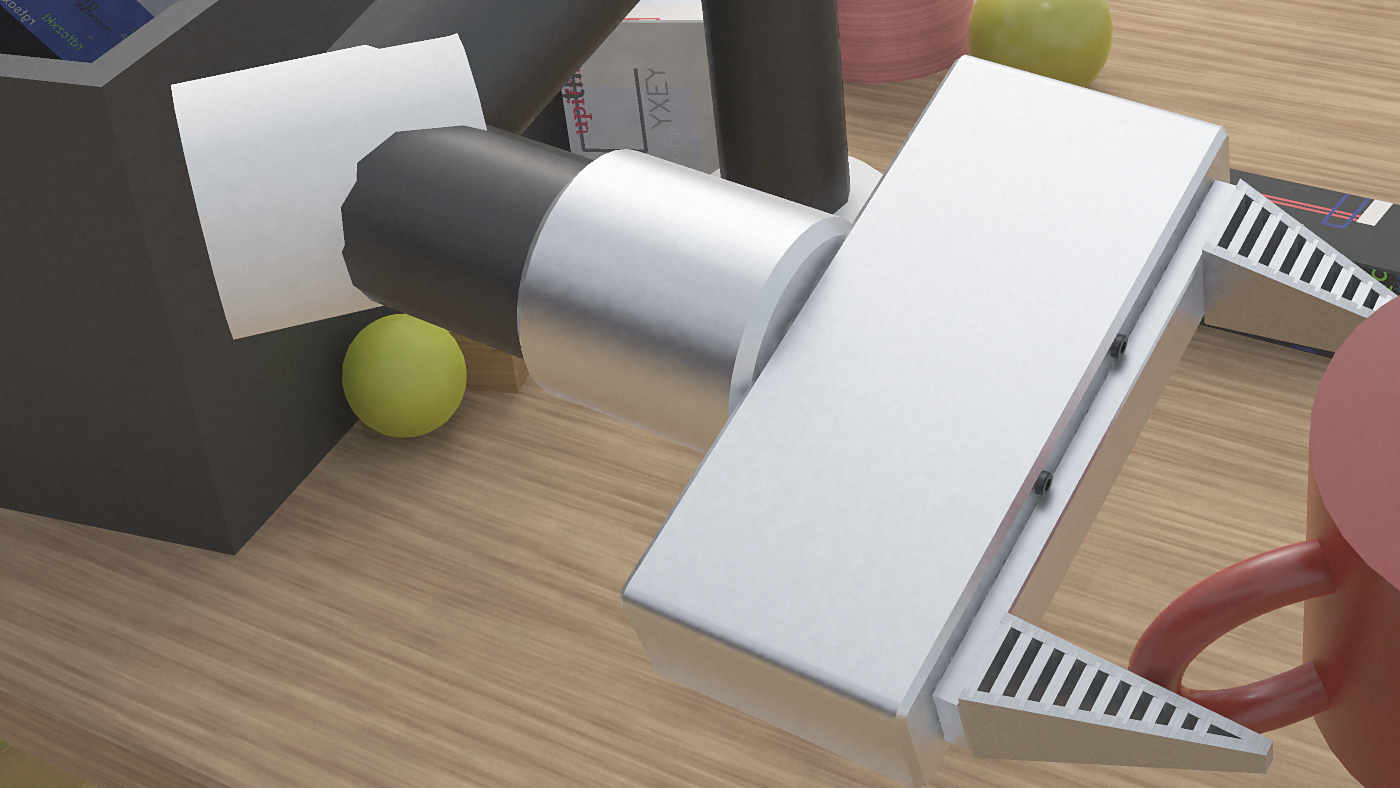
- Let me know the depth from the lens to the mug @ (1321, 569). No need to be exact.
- 15 inches
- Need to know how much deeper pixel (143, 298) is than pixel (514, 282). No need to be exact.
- 8 inches
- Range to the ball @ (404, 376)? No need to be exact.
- 29 inches
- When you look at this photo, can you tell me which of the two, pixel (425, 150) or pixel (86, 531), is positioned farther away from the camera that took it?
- Pixel (86, 531)
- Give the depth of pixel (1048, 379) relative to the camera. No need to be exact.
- 16 inches
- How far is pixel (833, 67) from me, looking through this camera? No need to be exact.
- 30 inches
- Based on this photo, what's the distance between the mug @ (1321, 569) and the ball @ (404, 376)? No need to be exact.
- 16 inches
